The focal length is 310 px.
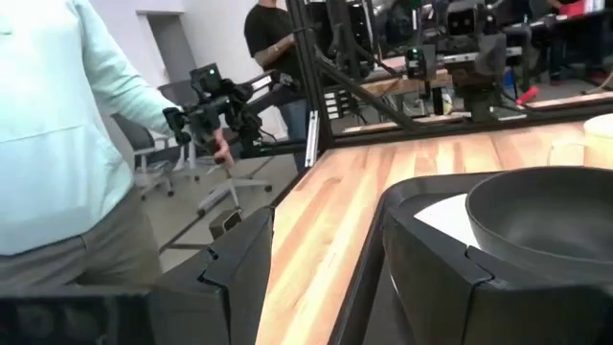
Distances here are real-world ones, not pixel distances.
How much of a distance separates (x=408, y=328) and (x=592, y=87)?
438.9 cm

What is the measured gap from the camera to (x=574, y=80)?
12.161ft

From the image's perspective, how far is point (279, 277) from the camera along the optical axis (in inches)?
15.14

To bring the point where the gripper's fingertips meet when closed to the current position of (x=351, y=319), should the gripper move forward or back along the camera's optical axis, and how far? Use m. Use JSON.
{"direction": "forward", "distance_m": 0.168}

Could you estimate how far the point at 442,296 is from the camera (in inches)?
2.79

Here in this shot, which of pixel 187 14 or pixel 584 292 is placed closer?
pixel 584 292

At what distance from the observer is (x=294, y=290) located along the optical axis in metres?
0.356

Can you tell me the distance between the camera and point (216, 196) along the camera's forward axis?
3046 millimetres

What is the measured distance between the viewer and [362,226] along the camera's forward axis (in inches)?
17.54

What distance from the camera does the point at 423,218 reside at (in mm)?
377

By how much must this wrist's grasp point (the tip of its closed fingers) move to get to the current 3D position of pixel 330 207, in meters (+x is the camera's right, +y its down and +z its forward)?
(0.033, 0.041, 0.417)

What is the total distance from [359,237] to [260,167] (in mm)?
3320

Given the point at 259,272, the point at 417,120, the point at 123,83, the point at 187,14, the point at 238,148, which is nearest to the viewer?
the point at 259,272

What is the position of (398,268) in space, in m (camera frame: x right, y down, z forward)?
(0.028, 0.029, 0.093)

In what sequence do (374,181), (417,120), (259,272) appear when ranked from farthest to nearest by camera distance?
(417,120) > (374,181) > (259,272)

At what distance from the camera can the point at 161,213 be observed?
3.116 m

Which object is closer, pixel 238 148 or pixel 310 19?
pixel 310 19

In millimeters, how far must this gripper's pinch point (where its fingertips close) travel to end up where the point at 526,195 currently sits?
287

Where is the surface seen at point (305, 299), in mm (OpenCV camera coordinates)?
(0, 139, 338)

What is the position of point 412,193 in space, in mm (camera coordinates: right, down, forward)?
(167, 33, 486)

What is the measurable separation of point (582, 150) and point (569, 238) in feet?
0.472

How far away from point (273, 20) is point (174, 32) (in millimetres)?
3196

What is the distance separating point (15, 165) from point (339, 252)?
507 mm

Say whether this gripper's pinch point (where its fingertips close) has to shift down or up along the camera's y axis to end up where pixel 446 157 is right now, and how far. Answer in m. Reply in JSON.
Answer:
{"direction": "up", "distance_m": 0.046}

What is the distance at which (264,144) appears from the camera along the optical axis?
0.947 metres

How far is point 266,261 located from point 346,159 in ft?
2.144

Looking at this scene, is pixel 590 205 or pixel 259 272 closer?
pixel 259 272
